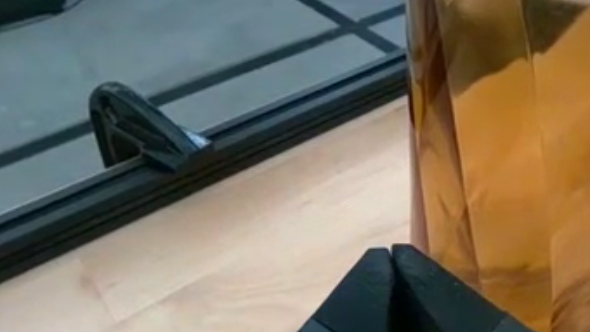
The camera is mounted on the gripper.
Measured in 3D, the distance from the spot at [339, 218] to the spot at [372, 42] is 200.7 cm.
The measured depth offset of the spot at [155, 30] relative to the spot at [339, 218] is 206.6 cm.
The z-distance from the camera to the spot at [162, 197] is 28.4 cm.
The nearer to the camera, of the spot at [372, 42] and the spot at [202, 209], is the spot at [202, 209].
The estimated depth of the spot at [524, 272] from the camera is 12.5 cm.
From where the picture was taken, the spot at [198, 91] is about 197.4 cm away.
